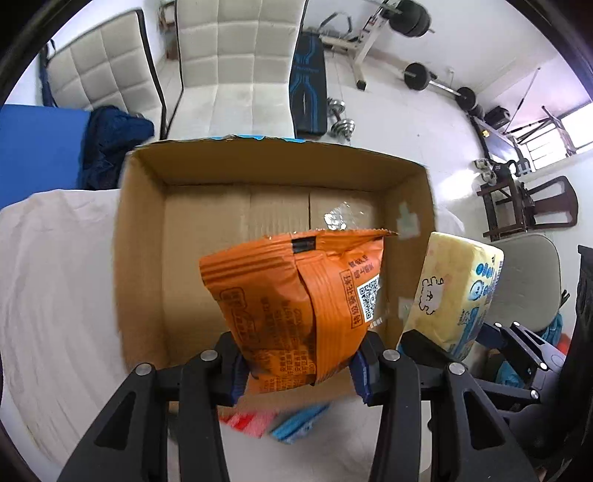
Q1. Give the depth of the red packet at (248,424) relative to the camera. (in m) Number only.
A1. 0.246

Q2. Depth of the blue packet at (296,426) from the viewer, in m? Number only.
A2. 0.269

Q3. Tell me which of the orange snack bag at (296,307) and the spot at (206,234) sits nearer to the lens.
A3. orange snack bag at (296,307)

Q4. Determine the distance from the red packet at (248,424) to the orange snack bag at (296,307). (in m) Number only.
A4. 0.292

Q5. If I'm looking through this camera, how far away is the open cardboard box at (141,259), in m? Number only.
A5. 0.202

